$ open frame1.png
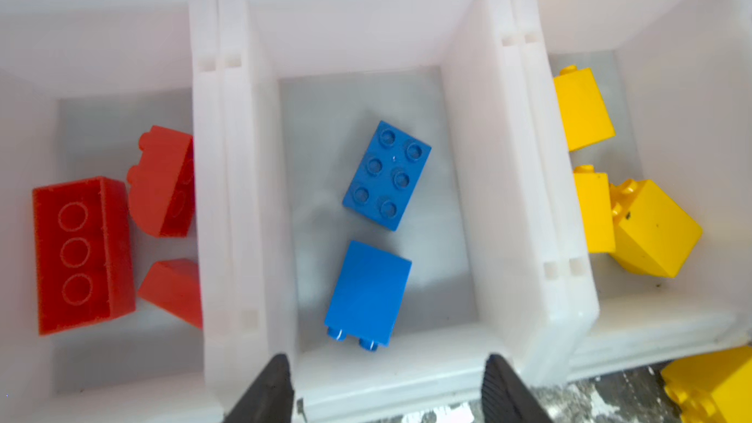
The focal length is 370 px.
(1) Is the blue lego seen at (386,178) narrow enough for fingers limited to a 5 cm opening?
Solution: yes
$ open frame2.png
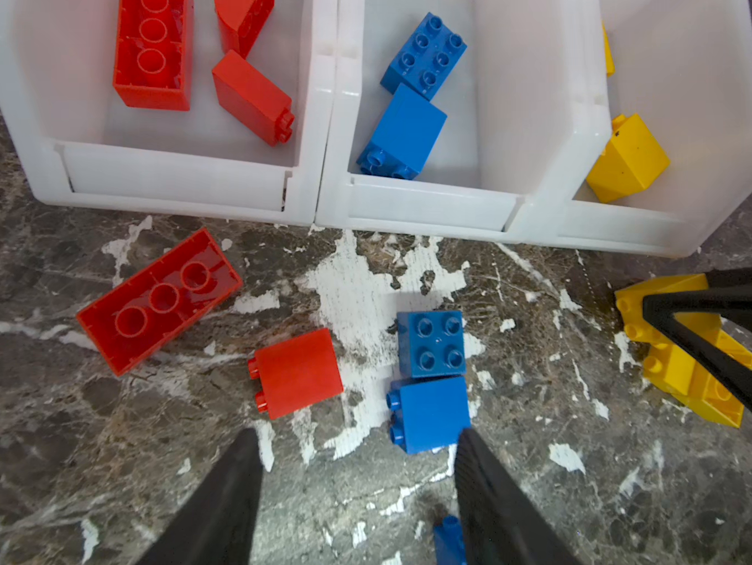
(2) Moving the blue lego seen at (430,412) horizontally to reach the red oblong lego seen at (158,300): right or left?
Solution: left
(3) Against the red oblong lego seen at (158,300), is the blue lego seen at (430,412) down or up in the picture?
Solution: down
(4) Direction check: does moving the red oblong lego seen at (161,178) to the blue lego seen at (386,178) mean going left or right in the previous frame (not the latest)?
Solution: right
